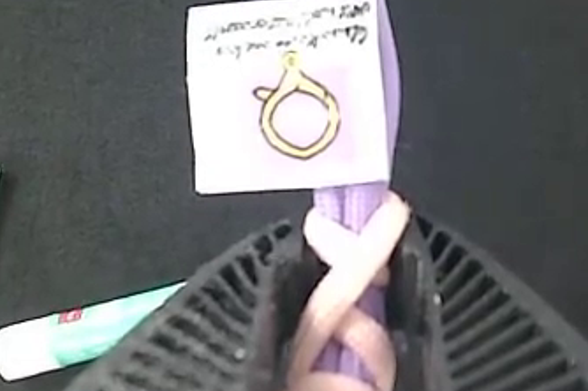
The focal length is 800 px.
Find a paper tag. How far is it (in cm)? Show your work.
Pixel: (286, 69)
Endpoints: (189, 96), (381, 84)
Span in the image = √((381 − 189)² + (96 − 84)²) = 192 px
Real span ≈ 3.3 cm
Depth = focal length × real span ÷ span in the image = 800 × 3.3 ÷ 192 = 13.8 cm
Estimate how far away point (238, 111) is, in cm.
13.2
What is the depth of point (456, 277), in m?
0.120
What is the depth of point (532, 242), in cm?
33.0
